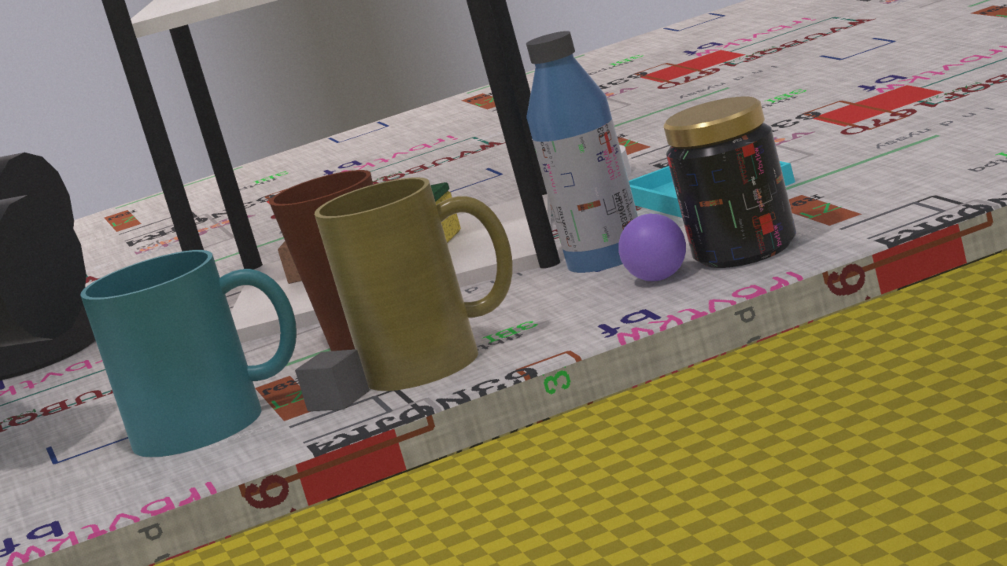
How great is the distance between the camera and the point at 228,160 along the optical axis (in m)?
1.651

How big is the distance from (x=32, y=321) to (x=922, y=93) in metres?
0.721

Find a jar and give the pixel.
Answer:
(728, 182)

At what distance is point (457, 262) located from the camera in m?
1.524

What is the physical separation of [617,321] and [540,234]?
17.1 cm

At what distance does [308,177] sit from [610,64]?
0.339m

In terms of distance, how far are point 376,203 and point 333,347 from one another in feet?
0.393

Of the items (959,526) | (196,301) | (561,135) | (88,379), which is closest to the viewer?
(196,301)

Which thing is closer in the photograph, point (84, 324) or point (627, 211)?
point (627, 211)

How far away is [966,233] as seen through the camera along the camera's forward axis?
1.338 meters

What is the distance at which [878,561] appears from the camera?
9.259ft

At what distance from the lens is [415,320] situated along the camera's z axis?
1295 millimetres

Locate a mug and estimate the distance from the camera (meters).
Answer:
(181, 350), 1.289 meters

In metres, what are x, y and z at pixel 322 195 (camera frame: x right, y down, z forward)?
(-0.119, -0.058, 1.435)

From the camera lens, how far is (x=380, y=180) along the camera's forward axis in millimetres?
1912

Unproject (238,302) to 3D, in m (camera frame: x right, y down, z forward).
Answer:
(-0.192, 0.014, 1.583)

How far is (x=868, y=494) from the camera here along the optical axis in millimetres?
3036

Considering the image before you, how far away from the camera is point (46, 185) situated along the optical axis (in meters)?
1.611

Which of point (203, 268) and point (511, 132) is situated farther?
point (511, 132)
